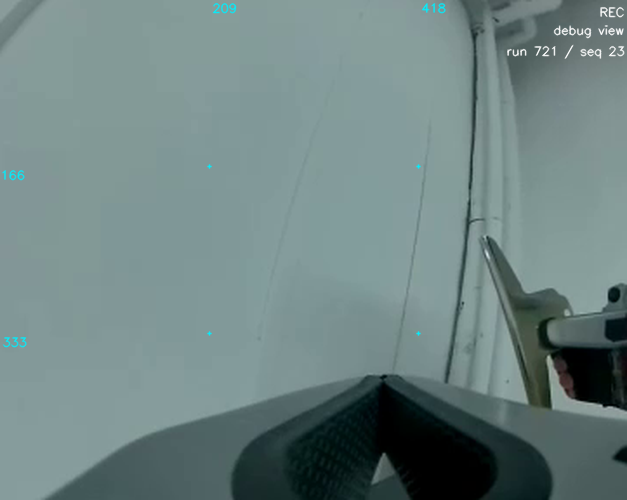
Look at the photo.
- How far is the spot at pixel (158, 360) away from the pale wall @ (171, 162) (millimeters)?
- About 225 mm.
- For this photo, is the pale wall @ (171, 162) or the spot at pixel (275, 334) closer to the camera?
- The pale wall @ (171, 162).
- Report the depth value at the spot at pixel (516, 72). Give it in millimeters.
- About 939 mm.
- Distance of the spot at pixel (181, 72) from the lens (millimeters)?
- About 297 mm.
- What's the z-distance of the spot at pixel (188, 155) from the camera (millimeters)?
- About 310 mm.
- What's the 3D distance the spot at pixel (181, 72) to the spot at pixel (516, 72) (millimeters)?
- About 1522 mm.
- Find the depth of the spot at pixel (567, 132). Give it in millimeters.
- About 701 mm.
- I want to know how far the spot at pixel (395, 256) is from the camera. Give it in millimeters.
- About 506 mm.
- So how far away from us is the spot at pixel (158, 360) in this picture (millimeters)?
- About 282 mm.
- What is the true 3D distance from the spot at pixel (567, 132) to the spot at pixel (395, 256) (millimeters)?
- About 1004 mm.
